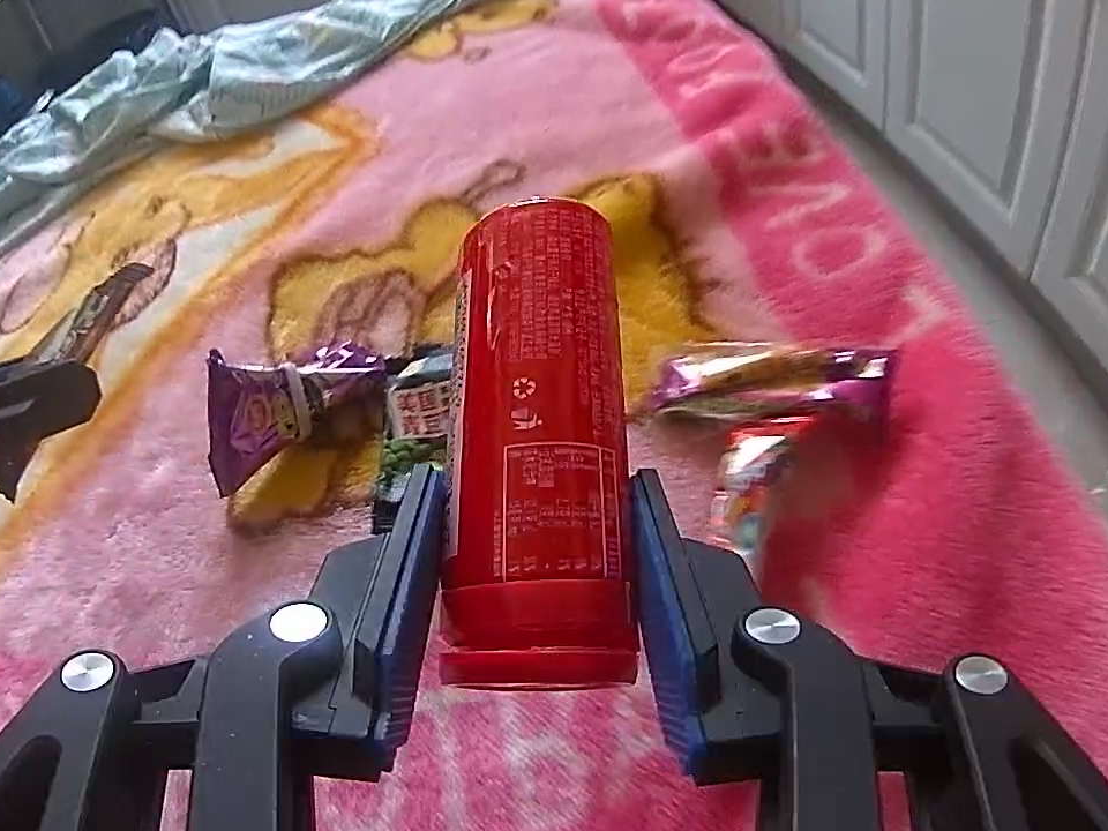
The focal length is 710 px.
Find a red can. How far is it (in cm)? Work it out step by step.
Location: (534, 410)
Opposite edges: (448, 444), (627, 444)
Span in the image = 627 - 448 = 179 px
Actual span ≈ 3.0 cm
Distance = focal length · actual span / span in the image = 710 · 3.0 / 179 = 11.9 cm
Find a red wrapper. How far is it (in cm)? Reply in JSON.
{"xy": [753, 479], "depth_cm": 19.7}
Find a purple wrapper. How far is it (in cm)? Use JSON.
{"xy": [274, 410], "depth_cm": 25.9}
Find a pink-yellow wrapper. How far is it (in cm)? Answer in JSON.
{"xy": [770, 376], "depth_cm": 22.7}
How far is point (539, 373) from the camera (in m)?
0.119
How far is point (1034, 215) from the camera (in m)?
0.751
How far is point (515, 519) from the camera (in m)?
0.106
